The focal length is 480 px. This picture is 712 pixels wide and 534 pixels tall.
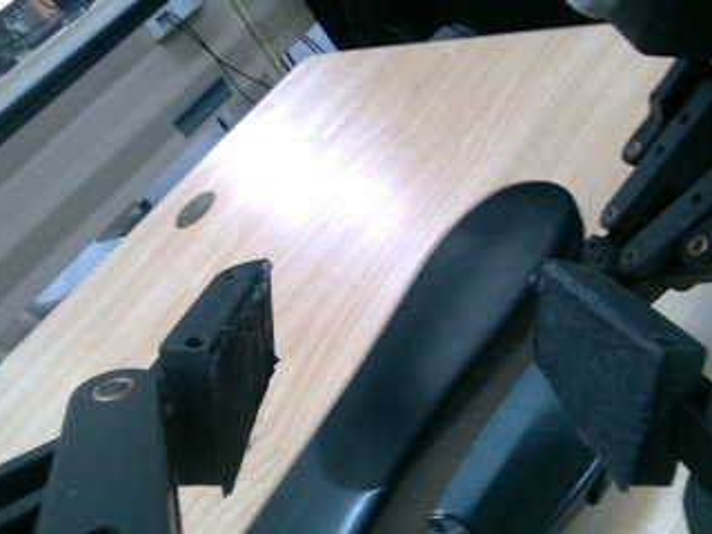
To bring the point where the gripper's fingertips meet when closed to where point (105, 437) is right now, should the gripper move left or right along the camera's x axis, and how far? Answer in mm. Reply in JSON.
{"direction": "left", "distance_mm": 39}

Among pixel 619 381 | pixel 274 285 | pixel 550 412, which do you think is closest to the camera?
pixel 619 381

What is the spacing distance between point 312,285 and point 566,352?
235 mm

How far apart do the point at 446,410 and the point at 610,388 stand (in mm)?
43

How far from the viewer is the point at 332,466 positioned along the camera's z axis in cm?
11.4

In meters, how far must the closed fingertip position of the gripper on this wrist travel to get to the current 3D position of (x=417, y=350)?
0.01

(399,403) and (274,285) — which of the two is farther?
(274,285)

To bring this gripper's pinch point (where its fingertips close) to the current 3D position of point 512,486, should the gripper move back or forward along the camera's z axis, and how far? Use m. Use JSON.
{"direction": "forward", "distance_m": 0.049}

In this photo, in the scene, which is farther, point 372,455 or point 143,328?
point 143,328

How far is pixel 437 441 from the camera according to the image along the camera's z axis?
11.4cm

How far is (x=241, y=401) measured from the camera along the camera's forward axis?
83mm

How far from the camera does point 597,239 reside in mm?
159

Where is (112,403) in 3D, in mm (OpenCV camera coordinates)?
(-32, 18, 63)

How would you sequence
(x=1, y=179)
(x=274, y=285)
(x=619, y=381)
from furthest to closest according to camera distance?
(x=1, y=179) → (x=274, y=285) → (x=619, y=381)

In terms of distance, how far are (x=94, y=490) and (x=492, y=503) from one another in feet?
0.47

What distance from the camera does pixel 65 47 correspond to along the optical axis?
108.3 centimetres

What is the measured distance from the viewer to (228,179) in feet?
1.59

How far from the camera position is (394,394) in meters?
0.12

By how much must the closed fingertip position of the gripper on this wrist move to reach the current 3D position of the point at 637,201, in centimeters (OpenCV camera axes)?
(7.8, -2.8, 3.6)

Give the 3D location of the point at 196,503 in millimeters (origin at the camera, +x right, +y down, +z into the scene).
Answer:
(-83, 124, 251)

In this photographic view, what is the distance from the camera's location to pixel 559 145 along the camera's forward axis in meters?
0.28

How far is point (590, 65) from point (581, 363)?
0.30 m

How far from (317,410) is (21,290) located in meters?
1.39

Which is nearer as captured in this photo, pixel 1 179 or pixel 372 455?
pixel 372 455

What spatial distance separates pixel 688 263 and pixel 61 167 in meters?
1.49

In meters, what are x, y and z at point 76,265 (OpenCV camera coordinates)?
(-1.076, -0.005, 1.848)

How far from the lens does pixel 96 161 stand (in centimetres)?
135.3
